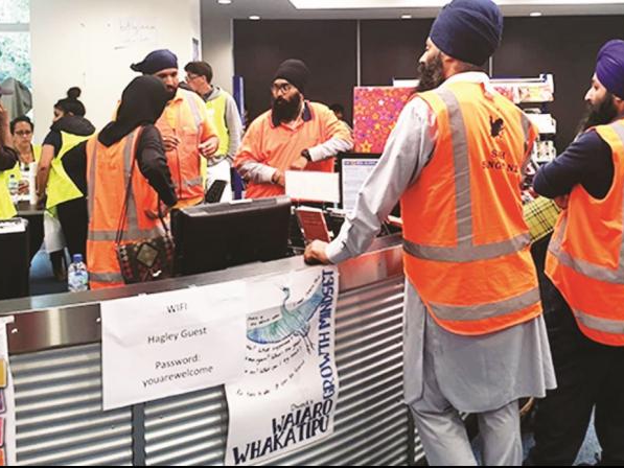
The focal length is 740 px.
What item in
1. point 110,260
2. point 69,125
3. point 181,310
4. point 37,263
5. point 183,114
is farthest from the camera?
point 37,263

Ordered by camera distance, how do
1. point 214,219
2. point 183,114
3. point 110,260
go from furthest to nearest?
point 183,114 → point 110,260 → point 214,219

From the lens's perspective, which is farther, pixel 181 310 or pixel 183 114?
pixel 183 114

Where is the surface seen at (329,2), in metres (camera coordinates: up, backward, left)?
(2.91, -9.24, -0.22)

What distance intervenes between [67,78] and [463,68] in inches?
202

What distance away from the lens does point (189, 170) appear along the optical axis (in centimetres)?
382

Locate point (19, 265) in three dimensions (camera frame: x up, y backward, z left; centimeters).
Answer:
(-8, -176, 69)

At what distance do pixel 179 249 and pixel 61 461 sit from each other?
0.64m

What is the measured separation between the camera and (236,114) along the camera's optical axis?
5723 mm

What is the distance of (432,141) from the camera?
172 cm

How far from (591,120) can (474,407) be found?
3.65 feet

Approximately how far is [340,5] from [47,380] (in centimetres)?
838

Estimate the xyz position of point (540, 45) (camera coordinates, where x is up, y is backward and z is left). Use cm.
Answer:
(267, -1028, -323)

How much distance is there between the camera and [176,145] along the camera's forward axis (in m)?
3.65

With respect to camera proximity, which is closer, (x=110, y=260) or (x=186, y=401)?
(x=186, y=401)

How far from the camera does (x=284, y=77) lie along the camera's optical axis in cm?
365

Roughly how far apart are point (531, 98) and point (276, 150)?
4541mm

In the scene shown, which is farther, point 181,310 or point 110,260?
point 110,260

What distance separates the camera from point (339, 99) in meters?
10.7

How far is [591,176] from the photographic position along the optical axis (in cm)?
214

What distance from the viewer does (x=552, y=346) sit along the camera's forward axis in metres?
2.33

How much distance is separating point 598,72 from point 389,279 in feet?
3.05

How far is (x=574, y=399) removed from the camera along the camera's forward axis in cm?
227
